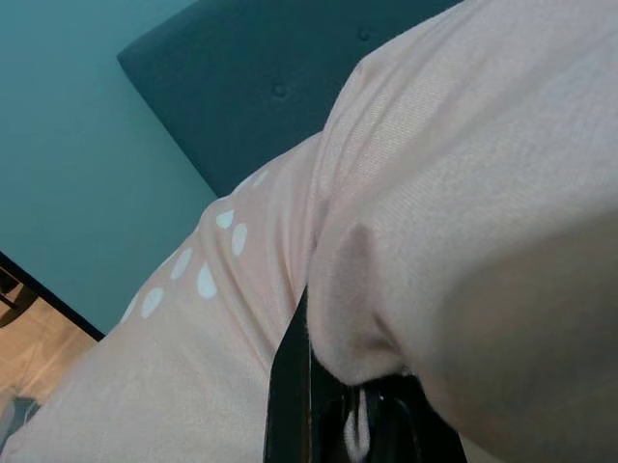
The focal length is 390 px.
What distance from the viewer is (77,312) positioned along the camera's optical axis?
85.5 cm

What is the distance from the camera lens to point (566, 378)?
0.06 meters

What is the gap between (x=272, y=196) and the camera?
137mm

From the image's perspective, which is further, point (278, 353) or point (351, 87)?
point (351, 87)

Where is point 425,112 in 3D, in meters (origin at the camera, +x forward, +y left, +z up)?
(0.073, -0.022, 0.022)

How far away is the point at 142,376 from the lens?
0.11 m

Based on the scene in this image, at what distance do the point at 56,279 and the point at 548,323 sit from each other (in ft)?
3.12

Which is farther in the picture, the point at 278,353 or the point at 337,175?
the point at 337,175

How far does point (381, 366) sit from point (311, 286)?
18 millimetres

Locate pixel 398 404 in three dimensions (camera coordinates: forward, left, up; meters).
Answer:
(0.065, -0.015, -0.030)

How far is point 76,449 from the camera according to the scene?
10.9cm

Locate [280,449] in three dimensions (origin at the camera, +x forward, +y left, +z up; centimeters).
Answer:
(6.1, 0.4, -3.5)

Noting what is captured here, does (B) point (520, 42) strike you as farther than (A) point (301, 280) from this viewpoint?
No

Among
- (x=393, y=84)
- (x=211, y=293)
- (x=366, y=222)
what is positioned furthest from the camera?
(x=211, y=293)

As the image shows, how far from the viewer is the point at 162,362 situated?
0.368 ft

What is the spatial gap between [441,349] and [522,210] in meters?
0.02

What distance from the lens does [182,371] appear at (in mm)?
107

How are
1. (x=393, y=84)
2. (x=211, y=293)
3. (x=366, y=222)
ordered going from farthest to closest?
(x=211, y=293) → (x=393, y=84) → (x=366, y=222)

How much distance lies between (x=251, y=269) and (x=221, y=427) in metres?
0.04

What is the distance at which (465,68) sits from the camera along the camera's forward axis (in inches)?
2.85

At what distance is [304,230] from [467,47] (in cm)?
5.8

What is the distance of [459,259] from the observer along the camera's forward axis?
0.06 meters
